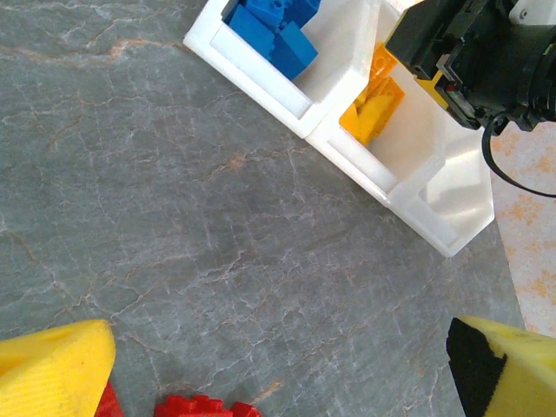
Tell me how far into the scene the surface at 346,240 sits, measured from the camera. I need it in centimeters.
33.3 centimeters
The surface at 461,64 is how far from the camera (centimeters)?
23.6 centimeters
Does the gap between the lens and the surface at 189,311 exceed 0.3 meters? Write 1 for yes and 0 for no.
0
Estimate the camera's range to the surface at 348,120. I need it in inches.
12.8 inches
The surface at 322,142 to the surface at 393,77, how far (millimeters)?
183 millimeters
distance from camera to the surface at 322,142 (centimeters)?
29.4 centimeters
